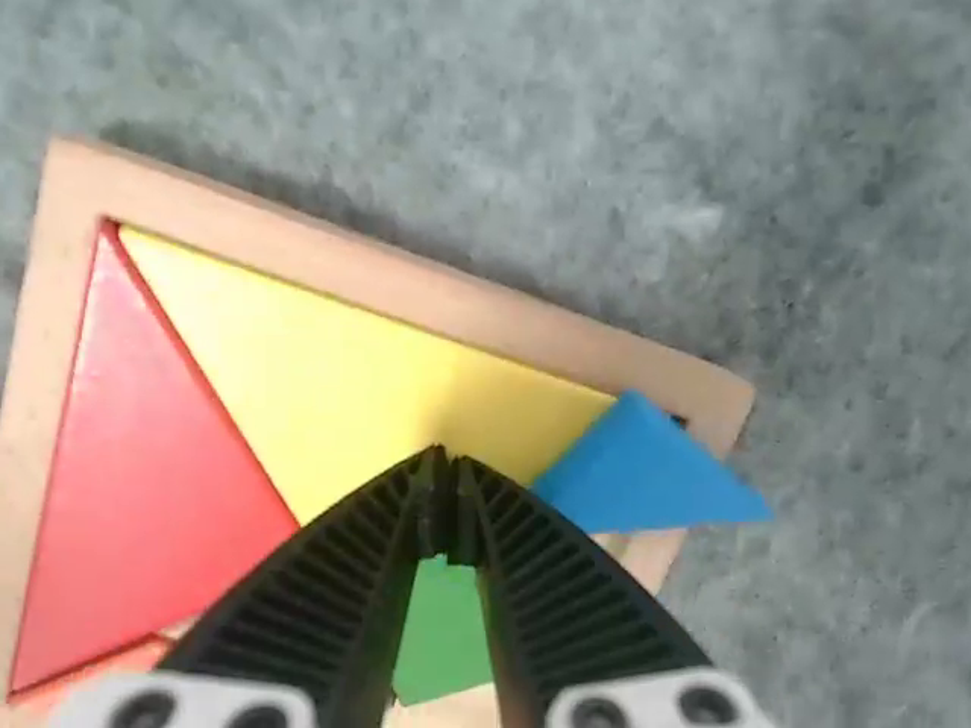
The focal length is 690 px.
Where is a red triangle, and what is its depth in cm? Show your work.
Position in the image: (143, 487)
Edges: (53, 457), (282, 502)
Size in pixels = √((282 - 53)² + (502 - 457)²) = 233 px
True size ≈ 4.0 cm
Depth = focal length × true size / size in pixels = 690 × 4.0 / 233 = 11.8 cm
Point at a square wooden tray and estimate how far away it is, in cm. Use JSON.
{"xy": [380, 269], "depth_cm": 11.4}
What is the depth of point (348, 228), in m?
0.121
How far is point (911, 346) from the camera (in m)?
0.129
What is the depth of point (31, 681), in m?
0.136
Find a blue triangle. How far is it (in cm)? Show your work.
Position in the image: (645, 470)
Edges: (622, 533), (701, 445)
Size in pixels = √((701 - 622)² + (533 - 445)²) = 118 px
True size ≈ 2.0 cm
Depth = focal length × true size / size in pixels = 690 × 2.0 / 118 = 11.7 cm
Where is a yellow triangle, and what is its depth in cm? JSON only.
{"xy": [348, 378], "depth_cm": 11.9}
